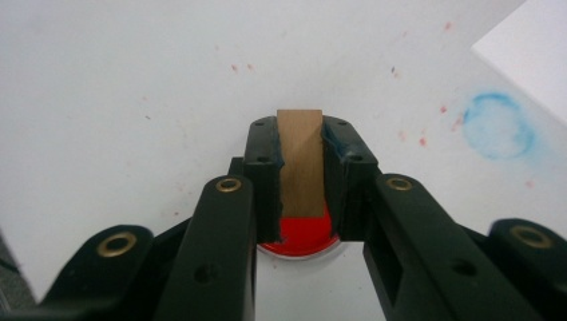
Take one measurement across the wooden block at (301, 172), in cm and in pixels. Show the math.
True size: about 3.9 cm
Edge pixels: (299, 110), (303, 216)
Apparent size = sqrt((303 - 299)^2 + (216 - 110)^2) = 106 px
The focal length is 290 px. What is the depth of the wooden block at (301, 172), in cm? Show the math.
Depth = focal length * true size / apparent size = 290 * 3.9 / 106 = 10.7 cm
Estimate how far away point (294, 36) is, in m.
0.227
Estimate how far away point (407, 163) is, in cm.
19.4
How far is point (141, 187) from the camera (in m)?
0.198
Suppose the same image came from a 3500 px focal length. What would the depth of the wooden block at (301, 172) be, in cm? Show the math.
Depth = focal length * true size / apparent size = 3500 * 3.9 / 106 = 128.8 cm
